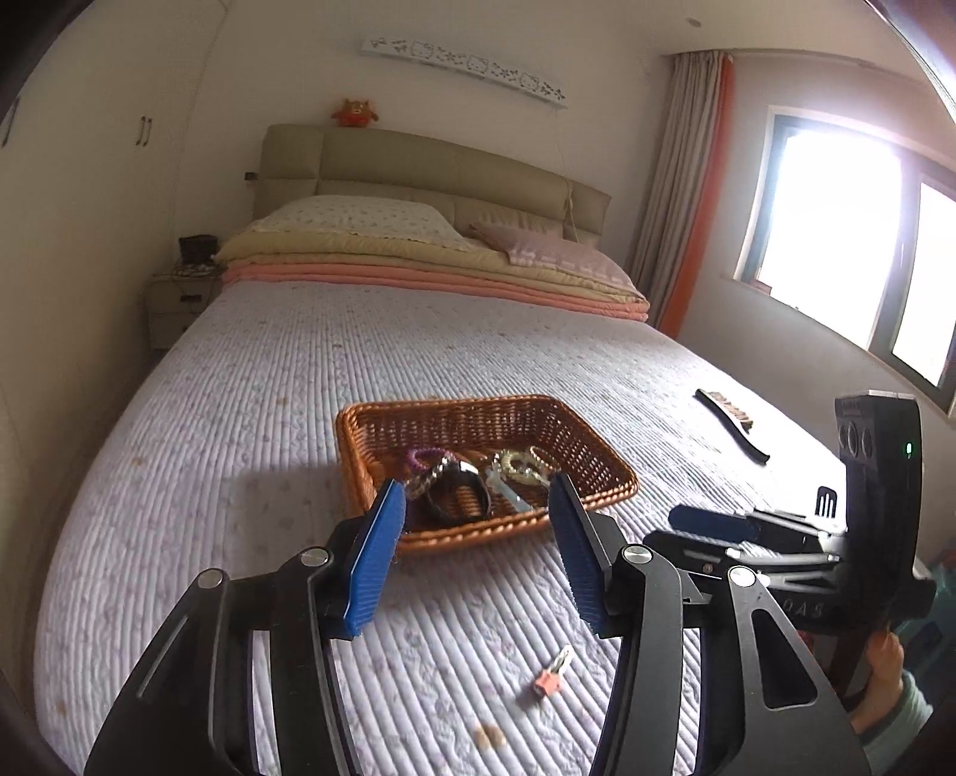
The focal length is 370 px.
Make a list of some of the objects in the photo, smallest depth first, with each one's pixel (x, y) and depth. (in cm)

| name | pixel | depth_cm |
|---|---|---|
| beaded bracelet | [420, 483] | 32.2 |
| purple bracelet | [416, 465] | 37.1 |
| brown wicker basket | [373, 440] | 39.0 |
| beaded bracelet | [546, 465] | 40.2 |
| white patterned pillow | [362, 216] | 107.3 |
| folded quilt | [373, 274] | 109.0 |
| orange plush toy | [358, 114] | 129.4 |
| pink pillow | [524, 248] | 130.0 |
| beige curtain | [654, 266] | 212.7 |

